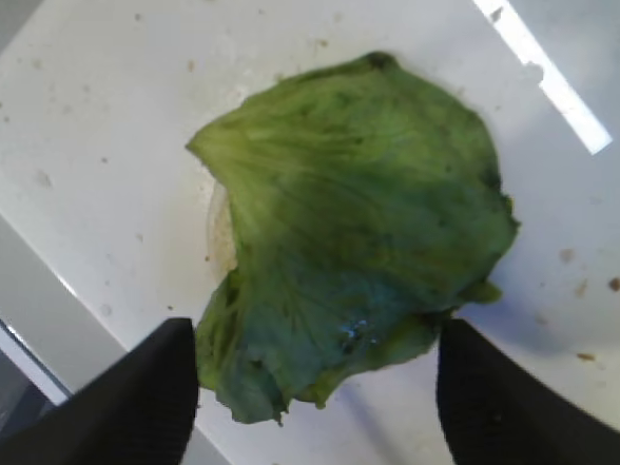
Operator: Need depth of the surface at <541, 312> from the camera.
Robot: 0.170 m
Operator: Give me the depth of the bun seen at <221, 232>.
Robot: 0.179 m
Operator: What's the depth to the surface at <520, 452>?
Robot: 0.077 m
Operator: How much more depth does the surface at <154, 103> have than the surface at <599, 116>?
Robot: 0.023 m
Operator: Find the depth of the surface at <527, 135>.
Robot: 0.153 m
